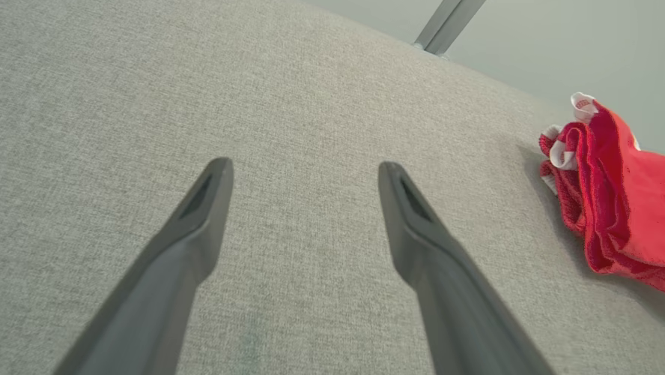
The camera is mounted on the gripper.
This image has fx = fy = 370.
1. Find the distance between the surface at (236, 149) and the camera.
0.214 m or so.
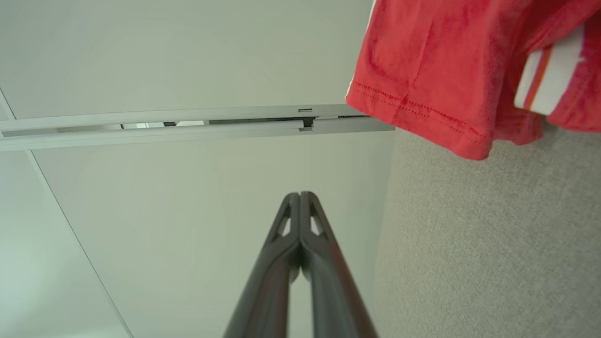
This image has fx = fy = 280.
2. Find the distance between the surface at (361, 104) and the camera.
0.187 m or so.
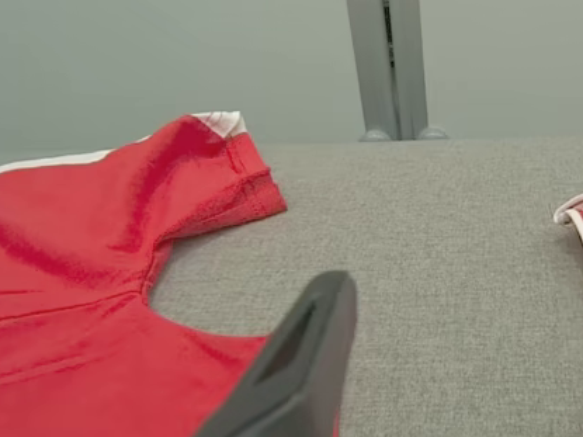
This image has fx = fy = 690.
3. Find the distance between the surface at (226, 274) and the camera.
0.338 m or so.
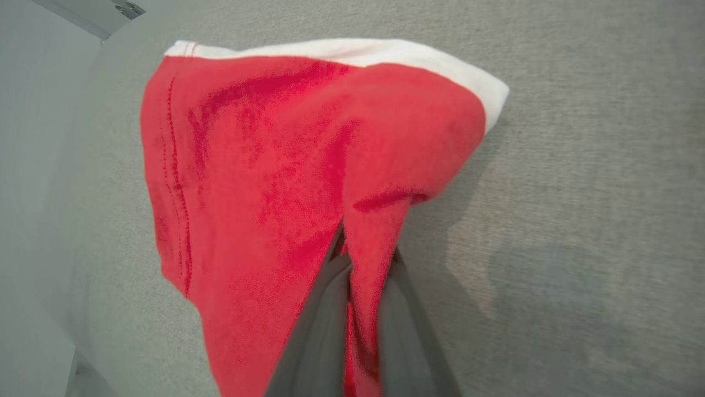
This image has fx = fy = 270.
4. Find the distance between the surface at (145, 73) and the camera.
0.249 m or so.
